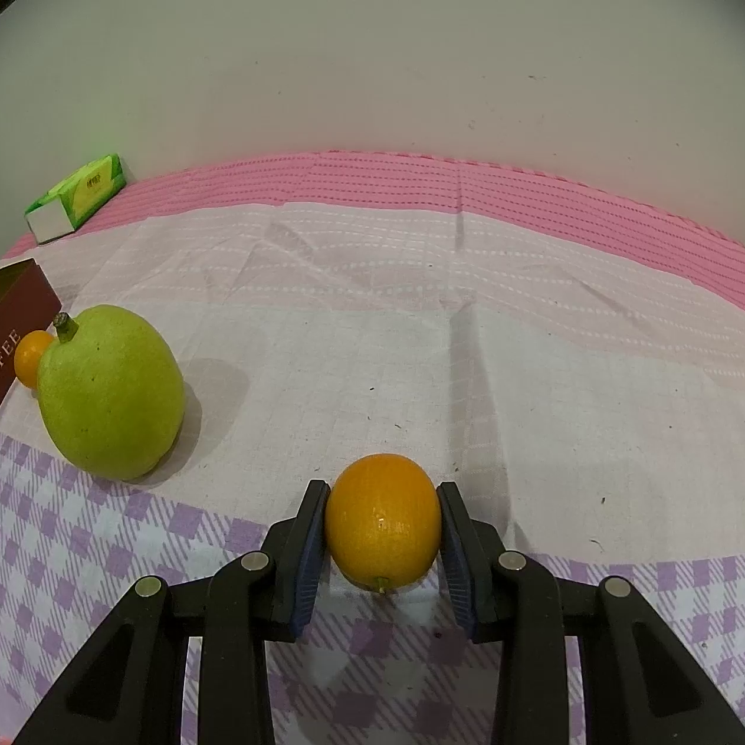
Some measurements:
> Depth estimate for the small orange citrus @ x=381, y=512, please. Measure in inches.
3.7 in
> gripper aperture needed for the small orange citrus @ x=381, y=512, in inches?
1.3 in
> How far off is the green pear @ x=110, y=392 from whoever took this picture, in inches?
3.7 in
